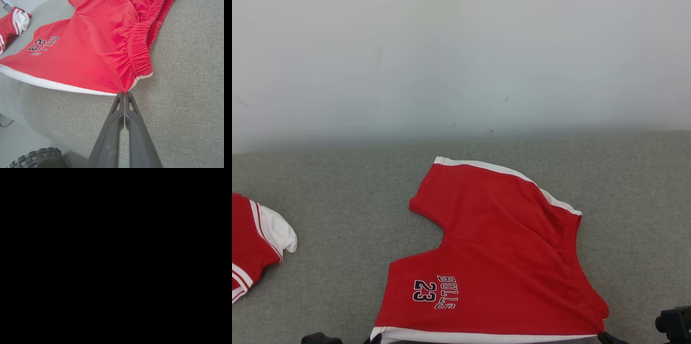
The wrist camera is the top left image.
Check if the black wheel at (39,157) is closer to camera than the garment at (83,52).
no
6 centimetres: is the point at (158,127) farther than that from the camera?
yes
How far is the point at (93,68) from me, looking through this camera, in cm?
17.0
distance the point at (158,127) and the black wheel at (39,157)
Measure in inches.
17.4
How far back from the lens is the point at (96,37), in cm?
18.5
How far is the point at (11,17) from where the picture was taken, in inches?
16.2
